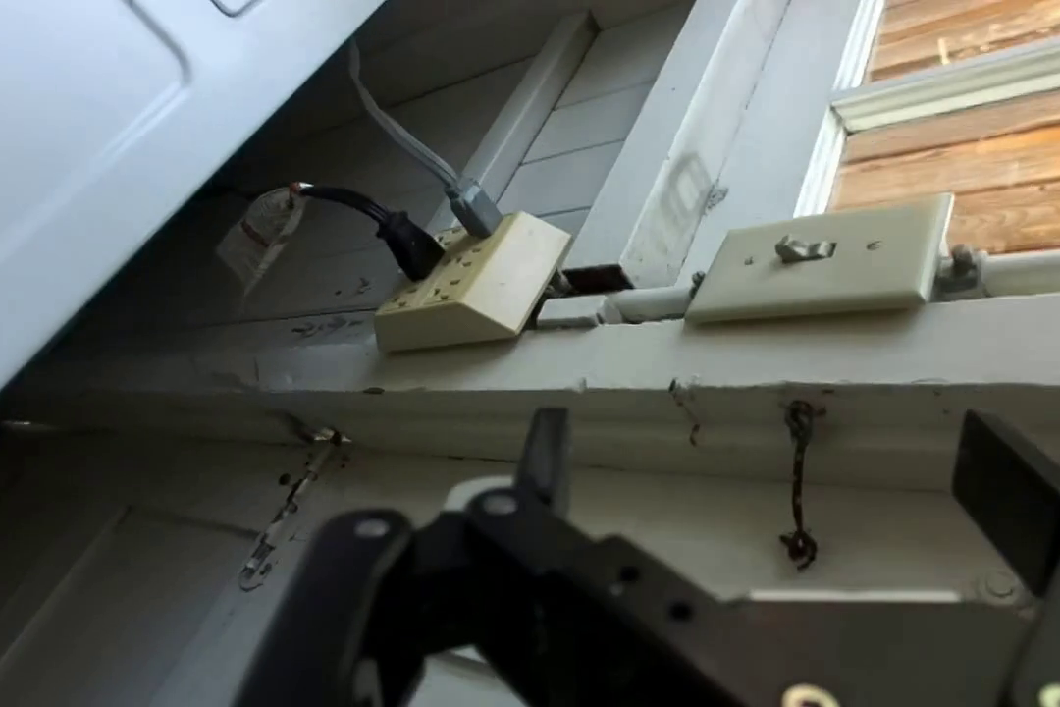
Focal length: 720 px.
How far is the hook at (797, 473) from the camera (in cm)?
31.5
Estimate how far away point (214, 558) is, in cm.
53.9
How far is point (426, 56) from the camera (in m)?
0.909
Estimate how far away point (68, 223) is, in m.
0.338
